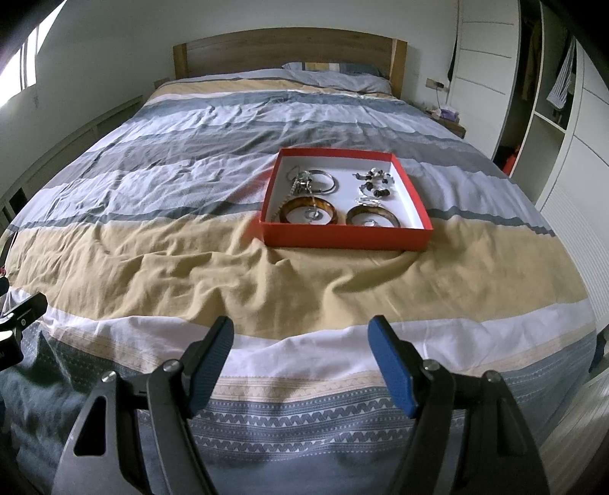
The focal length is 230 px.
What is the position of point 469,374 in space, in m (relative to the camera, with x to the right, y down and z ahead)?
(0.156, 0.109, 0.154)

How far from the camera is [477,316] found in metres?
0.20

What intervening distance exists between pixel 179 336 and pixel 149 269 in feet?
0.33

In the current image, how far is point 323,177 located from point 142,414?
399mm

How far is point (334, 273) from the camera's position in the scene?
23.6 cm

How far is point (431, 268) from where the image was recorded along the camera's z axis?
0.817ft

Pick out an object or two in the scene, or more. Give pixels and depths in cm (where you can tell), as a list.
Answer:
- wooden headboard (289, 48)
- shallow red box (345, 236): 25.3 cm

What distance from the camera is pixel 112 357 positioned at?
14.5 cm

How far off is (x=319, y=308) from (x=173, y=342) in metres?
0.14

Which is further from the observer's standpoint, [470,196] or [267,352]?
[470,196]

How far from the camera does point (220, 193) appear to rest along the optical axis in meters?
0.34

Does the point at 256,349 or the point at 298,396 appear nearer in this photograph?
the point at 298,396

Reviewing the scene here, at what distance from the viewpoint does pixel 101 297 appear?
7.54 inches

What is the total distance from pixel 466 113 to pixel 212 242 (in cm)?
201.9

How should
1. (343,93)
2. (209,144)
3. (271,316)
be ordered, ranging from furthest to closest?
(343,93) > (209,144) > (271,316)

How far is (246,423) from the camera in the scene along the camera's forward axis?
139 mm

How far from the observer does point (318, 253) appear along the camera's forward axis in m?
0.26

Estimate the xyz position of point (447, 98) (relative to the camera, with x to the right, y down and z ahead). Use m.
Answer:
(1.283, -1.378, 1.389)
